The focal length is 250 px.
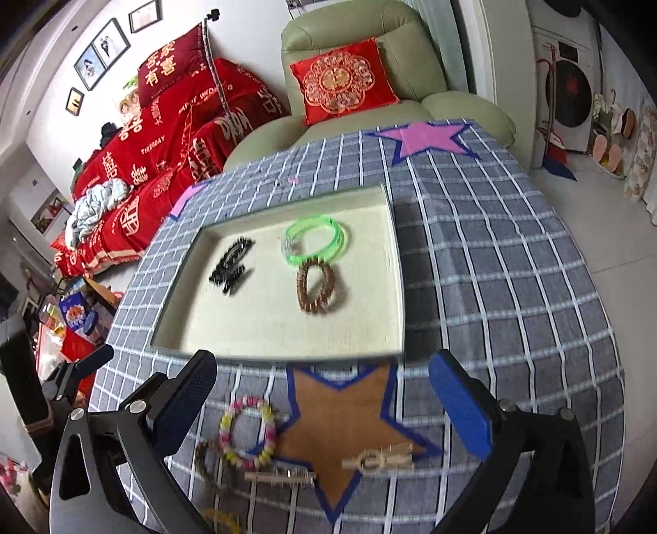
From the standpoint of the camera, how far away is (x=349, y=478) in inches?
6.08

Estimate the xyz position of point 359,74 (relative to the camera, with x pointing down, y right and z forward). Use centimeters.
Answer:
(-85.3, 15.6, 77.7)

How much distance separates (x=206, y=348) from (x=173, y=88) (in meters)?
1.860

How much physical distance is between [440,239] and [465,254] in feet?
0.112

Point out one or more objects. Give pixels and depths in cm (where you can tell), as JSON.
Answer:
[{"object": "green bangle", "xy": [316, 242]}, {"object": "silver clip", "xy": [283, 476], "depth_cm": 16.5}, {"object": "cream tray", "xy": [396, 287]}, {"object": "brown bead bracelet", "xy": [316, 287]}, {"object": "beige clip", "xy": [379, 457], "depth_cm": 15.2}]

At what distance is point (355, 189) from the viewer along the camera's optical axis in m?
0.305

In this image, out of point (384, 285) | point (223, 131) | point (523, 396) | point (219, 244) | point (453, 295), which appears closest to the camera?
point (523, 396)

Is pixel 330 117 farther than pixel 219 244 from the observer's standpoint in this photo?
Yes

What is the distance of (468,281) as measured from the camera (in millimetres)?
219

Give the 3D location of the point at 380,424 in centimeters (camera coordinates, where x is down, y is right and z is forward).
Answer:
(11.5, 4.7, 17.5)

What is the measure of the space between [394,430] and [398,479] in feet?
0.140

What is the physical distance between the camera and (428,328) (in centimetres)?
20.8

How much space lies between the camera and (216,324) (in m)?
0.288

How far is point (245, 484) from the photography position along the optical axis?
0.169 metres

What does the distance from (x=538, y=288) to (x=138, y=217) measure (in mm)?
1730

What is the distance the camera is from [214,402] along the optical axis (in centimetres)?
22.9

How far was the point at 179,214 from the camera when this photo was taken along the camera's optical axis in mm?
540

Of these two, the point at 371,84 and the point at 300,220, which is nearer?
the point at 300,220
